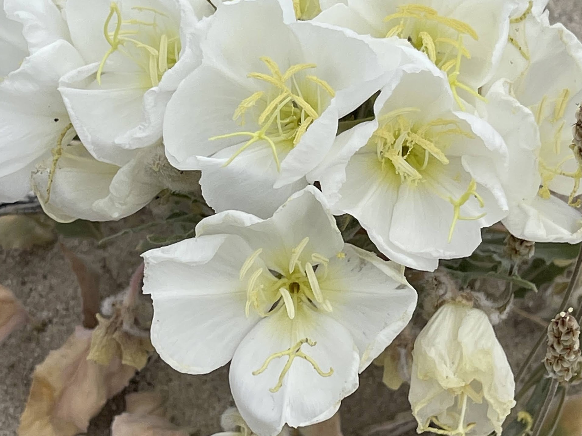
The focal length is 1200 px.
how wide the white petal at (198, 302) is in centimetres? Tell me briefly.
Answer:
The white petal at (198, 302): about 3.5 centimetres.
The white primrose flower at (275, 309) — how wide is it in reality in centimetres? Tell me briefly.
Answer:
That'd be about 6.8 centimetres.
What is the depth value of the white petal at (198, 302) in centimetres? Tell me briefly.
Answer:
It's about 31.8 centimetres away.
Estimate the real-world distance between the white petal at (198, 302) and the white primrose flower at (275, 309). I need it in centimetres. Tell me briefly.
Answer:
Around 2.2 centimetres, point to point.
